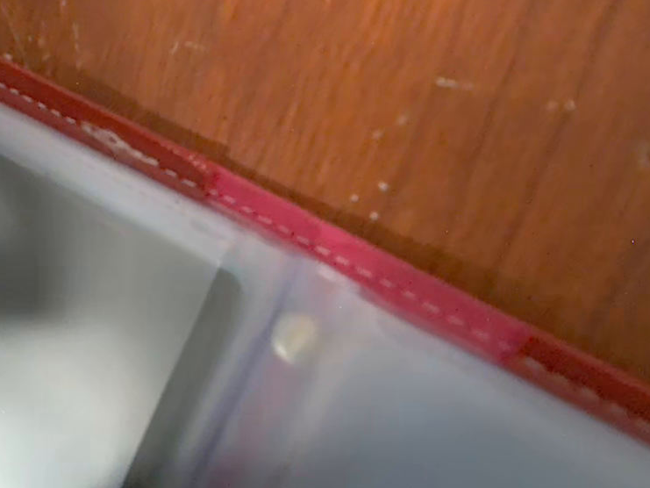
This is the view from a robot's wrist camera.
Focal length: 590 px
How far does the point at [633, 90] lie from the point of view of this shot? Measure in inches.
The camera is 3 inches from the point at [633, 90].

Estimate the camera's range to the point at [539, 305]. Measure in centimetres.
It's 9 centimetres away.

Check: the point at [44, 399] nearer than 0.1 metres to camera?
yes

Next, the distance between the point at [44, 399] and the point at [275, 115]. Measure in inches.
Somewhere around 2 inches.

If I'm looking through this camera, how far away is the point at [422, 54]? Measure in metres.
Depth: 0.09 metres.

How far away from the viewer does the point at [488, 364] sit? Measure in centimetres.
The point at [488, 364] sits about 8 centimetres away.

